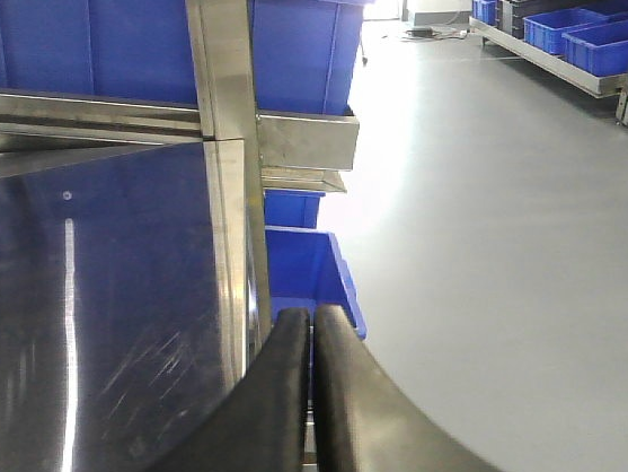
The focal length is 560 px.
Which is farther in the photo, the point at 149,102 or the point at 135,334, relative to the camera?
the point at 149,102

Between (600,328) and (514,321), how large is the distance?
8.76 inches

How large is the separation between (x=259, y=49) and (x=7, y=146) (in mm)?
318

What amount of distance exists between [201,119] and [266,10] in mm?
162

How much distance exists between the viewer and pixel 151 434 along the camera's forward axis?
0.947 ft

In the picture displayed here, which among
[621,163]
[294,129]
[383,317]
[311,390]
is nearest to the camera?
[311,390]

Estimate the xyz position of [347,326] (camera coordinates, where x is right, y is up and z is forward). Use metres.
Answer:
(0.006, -0.017, 0.105)

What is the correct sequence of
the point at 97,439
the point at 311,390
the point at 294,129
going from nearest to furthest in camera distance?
the point at 311,390 < the point at 97,439 < the point at 294,129

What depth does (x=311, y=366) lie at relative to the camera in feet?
0.344

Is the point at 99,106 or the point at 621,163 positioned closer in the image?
the point at 99,106

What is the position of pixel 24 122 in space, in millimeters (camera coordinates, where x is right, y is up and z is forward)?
(-340, 133, 650)

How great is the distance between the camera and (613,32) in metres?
3.115

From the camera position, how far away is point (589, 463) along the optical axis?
119.0 centimetres

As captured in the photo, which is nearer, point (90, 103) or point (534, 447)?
point (90, 103)

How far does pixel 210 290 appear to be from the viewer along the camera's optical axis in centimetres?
39.3

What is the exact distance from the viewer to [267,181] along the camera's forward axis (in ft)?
2.544

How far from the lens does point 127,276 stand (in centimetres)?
40.8

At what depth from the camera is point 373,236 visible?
78.17 inches

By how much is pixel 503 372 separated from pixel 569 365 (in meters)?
0.172

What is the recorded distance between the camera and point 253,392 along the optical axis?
84 millimetres

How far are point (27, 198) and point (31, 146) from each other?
151mm

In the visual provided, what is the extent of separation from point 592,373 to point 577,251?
59.4 cm

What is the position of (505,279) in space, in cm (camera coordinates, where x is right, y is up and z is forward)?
(59.4, -13.4, 175.7)
